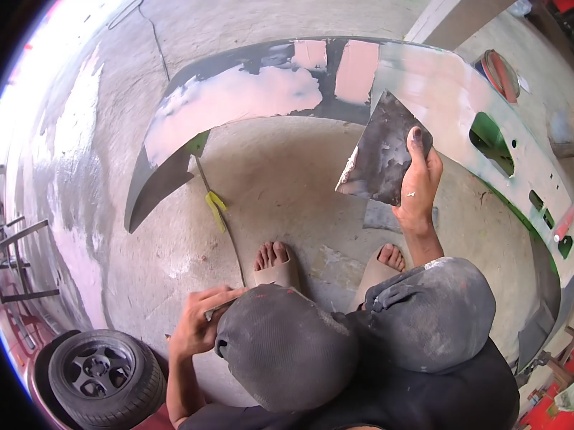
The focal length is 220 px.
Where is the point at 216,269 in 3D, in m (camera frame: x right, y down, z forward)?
(-0.218, 0.165, 0.641)

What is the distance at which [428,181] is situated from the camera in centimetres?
22.7

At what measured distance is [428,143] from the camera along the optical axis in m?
0.243

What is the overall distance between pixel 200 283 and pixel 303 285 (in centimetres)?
33.1

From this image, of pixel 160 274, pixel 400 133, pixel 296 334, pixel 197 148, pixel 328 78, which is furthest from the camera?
pixel 160 274

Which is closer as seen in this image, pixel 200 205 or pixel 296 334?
pixel 296 334

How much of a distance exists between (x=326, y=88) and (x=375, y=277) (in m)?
0.466

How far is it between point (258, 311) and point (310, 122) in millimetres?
525

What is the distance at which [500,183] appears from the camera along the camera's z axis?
26.0 centimetres

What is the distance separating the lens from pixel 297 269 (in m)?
0.614

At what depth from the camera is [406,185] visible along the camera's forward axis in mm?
243

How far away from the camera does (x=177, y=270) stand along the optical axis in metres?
0.657

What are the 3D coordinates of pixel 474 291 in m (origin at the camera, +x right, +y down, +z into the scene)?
(0.166, 0.070, 0.137)

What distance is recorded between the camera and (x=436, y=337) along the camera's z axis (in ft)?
0.437

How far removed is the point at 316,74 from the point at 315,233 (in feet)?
1.360

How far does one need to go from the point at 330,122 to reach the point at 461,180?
459 millimetres

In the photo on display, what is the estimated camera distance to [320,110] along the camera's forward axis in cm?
29.9

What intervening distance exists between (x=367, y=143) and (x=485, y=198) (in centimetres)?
65.2

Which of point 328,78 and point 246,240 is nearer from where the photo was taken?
point 328,78

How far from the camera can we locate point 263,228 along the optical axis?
2.015 feet

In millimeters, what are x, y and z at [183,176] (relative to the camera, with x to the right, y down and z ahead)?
(-303, -110, 591)

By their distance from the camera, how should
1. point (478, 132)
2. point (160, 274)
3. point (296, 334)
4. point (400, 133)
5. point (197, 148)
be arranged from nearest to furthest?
point (296, 334) < point (400, 133) < point (478, 132) < point (197, 148) < point (160, 274)

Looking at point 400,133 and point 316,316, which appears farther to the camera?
point 400,133
